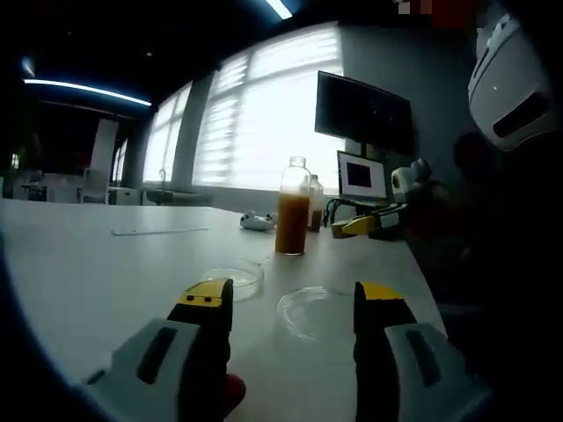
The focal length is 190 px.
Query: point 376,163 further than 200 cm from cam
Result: nope
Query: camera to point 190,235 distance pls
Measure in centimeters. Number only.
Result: 45.5
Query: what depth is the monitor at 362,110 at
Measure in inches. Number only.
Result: 33.7
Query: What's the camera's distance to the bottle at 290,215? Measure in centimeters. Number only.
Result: 39.8
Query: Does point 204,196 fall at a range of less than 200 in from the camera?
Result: yep
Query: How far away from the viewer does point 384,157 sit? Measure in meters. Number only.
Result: 1.051
